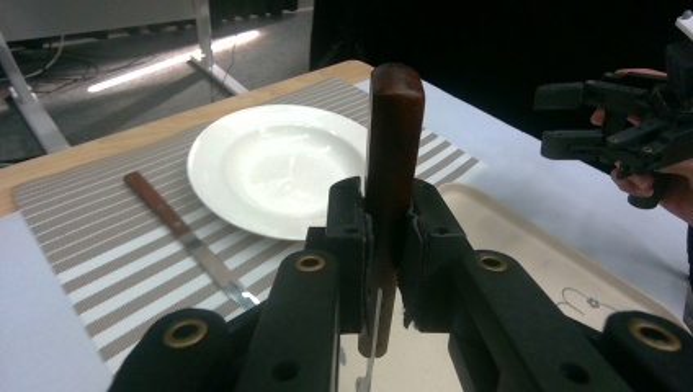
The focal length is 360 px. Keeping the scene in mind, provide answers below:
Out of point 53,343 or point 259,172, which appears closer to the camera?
point 53,343

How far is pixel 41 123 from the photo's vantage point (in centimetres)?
128.6

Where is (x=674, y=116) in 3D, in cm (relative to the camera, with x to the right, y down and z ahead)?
(24.9, -6.1, 26.8)

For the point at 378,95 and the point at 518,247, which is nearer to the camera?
the point at 378,95

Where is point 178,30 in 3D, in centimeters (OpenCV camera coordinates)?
(-97.8, -97.1, 205.6)

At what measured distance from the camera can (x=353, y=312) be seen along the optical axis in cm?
8.1

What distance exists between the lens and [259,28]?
2278 mm

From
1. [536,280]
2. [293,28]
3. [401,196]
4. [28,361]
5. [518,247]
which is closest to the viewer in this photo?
[401,196]

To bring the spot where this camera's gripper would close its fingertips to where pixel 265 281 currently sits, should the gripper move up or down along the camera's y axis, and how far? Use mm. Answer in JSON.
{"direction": "down", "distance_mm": 65}

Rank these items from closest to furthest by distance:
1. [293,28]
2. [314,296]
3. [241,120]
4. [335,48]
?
[314,296], [241,120], [335,48], [293,28]

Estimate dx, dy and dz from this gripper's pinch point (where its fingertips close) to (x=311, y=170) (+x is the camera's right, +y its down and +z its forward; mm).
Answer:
(-50, -37, 290)

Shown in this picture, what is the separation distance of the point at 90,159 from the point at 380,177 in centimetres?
43.4

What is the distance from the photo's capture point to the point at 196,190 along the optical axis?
316 mm

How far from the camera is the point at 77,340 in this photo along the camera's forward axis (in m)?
0.246

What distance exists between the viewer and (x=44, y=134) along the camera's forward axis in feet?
4.096

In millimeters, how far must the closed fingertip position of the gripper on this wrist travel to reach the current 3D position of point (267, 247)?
232

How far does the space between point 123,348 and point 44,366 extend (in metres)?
0.045

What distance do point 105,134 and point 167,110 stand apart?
0.866ft

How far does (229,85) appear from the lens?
1.677 meters

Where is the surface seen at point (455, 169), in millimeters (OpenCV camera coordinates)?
(141, -36, 463)

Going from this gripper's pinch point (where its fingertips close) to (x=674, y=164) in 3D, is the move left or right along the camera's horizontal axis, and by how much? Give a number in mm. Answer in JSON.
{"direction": "right", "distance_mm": 238}

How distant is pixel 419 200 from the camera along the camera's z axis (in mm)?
94

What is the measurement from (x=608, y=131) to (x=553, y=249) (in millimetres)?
130

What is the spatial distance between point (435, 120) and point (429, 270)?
0.503 meters

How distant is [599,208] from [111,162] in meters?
0.588

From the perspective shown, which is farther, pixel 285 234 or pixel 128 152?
pixel 128 152

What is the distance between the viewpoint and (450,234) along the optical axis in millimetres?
77
